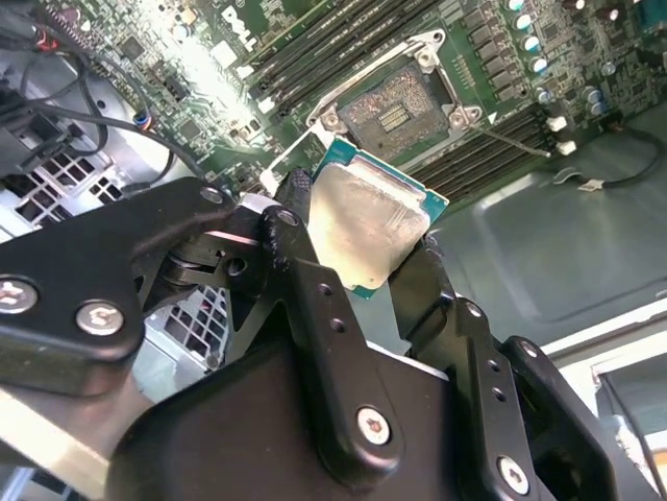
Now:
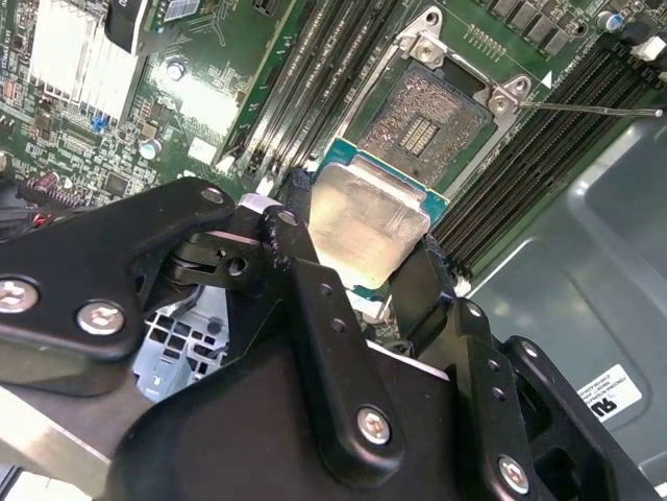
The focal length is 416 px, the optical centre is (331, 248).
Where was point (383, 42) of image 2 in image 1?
[398, 37]
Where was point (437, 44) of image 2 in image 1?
[434, 56]
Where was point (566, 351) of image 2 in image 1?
hidden
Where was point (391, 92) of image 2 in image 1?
[388, 76]
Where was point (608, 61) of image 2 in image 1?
[531, 121]
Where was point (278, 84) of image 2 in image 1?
[310, 30]
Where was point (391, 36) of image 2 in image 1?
[406, 35]
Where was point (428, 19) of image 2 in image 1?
[435, 36]
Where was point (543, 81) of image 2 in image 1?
[489, 117]
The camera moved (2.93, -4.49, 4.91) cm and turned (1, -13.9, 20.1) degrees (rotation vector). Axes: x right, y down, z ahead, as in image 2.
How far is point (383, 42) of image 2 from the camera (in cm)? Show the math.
Match in image 1: (398, 37)
Lens distortion: small
Corrected for the turn = (398, 37) rotated by (-1, 13.9, -20.1) degrees = (423, 8)
Shift in x = 423 − 383 = 40 px
Pixels from centre = 423 − 331 = 92 px
Depth = (focal length × move right − pixels from centre × move ahead) ÷ shift = (416 × 2.93 − 92 × 4.91) ÷ 40 = (1218.88 − 451.72) ÷ 40 = 767.16 ÷ 40 = 19.2 cm
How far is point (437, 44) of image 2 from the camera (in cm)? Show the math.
Match in image 1: (434, 56)
Lens distortion: small
Corrected for the turn = (434, 56) rotated by (-1, 13.9, -20.1) degrees = (467, 8)
Shift in y = 8 − 44 = -36 px
Pixels from centre = 8 − 248 = -240 px
Depth = (focal length × move down − pixels from centre × move ahead) ÷ shift = (416 × (-4.49) − (-240) × 4.91) ÷ (-36) = (-1867.84 − (-1178.4)) ÷ (-36) = -689.44 ÷ (-36) = 19.2 cm
